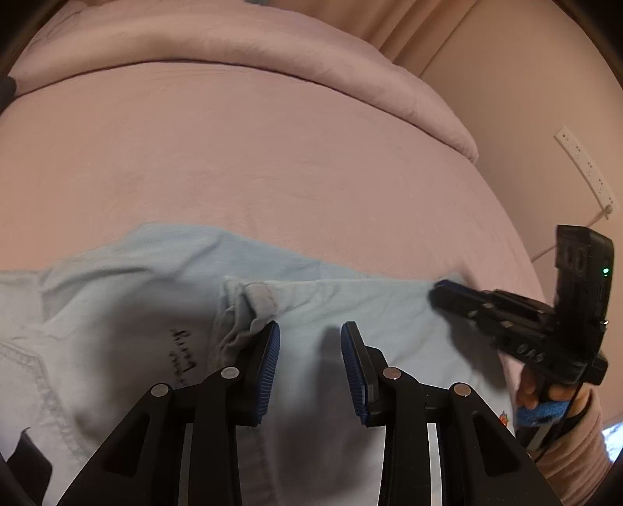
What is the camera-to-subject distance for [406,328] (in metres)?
0.158

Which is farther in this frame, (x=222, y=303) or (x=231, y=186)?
(x=231, y=186)

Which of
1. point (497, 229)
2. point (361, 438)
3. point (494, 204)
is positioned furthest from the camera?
point (494, 204)

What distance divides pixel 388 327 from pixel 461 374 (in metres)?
0.095

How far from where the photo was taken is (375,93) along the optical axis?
1.320ft

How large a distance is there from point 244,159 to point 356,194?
0.339ft

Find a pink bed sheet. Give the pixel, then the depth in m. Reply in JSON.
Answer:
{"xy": [233, 156], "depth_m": 0.175}

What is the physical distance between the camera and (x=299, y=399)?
10.6cm

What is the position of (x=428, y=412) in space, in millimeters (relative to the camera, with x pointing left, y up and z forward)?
(-38, -48, 60)

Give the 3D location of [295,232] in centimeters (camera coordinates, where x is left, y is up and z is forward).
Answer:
(1.0, 2.1, 15.6)

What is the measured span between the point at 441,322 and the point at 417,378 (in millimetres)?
59

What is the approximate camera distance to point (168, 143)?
156mm

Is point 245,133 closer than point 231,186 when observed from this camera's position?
No

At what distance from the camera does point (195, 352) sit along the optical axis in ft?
0.314

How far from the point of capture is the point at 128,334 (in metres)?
0.084

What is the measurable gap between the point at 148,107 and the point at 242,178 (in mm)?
158

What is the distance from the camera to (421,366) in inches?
5.82

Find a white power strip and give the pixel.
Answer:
(583, 167)

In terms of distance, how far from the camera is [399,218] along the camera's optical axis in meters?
0.223
